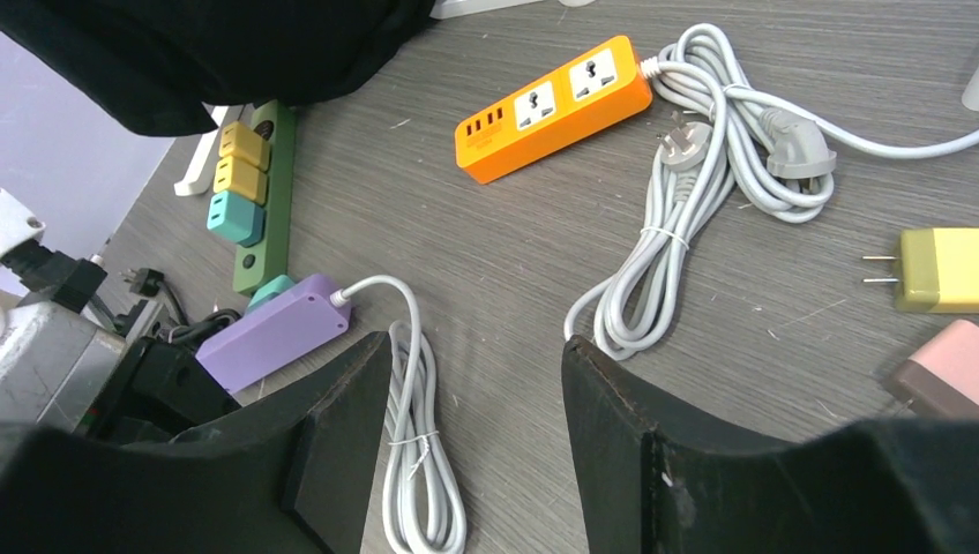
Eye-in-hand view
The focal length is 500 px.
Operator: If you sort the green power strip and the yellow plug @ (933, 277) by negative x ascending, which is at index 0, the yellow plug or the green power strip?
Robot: the yellow plug
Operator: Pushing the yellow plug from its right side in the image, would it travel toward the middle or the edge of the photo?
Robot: the middle
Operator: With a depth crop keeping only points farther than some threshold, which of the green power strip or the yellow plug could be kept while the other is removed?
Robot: the green power strip
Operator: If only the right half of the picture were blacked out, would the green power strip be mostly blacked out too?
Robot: no
